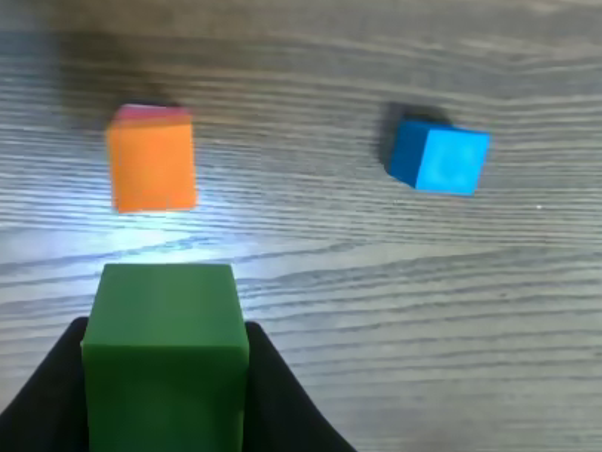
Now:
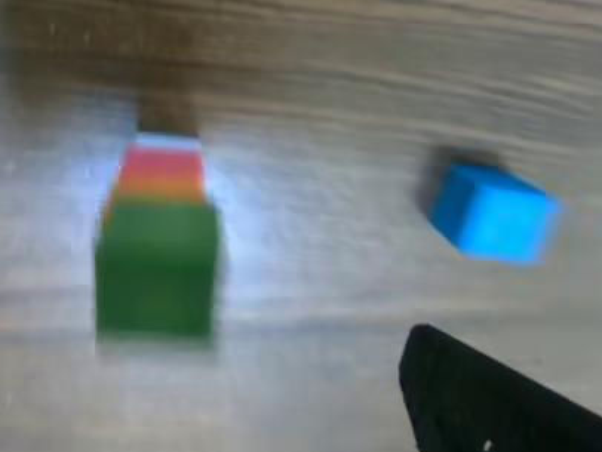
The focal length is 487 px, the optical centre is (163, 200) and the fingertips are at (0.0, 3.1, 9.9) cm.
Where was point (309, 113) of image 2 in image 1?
[273, 79]
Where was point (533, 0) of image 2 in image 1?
out of view
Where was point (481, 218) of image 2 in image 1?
[434, 157]
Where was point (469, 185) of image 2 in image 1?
[420, 134]
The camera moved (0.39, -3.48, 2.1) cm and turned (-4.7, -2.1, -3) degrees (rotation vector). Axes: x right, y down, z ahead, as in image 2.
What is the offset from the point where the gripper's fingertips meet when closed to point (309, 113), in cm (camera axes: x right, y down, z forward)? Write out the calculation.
In image 1: (273, 79)
Lens distortion: small
Corrected for the turn = (273, 79) rotated by (4.7, 2.1, 3) degrees = (302, 41)
Parallax in y = 41 - 113 = -72 px
Pixels from centre = 41 - 200 = -159 px
Depth = (focal length * move down - pixels from centre * move ahead) / parallax = (487 * (-3.48) - (-159) * 2.1) / (-72) = (-1694.76 - (-333.9)) / (-72) = -1360.86 / (-72) = 18.9 cm
Right of the camera = (x - centre x) * depth / focal length = (309 - 163) * 18.9 / 487 = 5.7 cm
Down from the camera = (y - centre y) * depth / focal length = (113 - 200) * 18.9 / 487 = -3.4 cm
Offset = (right, down, depth) - fingertips = (5.7, -3.4, 18.9) - (0.0, 3.1, 9.9) = (5.7, -6.5, 9.0) cm
If I closed now, would that point be between the fingertips? no
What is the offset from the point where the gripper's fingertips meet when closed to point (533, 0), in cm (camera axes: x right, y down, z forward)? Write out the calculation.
In image 1: out of view, so can't triangulate
Estimated depth ≈ 16.9 cm
Right of the camera ≈ 13.0 cm
Down from the camera ≈ -7.0 cm
Offset = (right, down, depth) - fingertips = (13.0, -7.0, 16.9) - (0.0, 3.1, 9.9) = (13.0, -10.1, 7.0) cm
If I closed now, would that point be between the fingertips? no
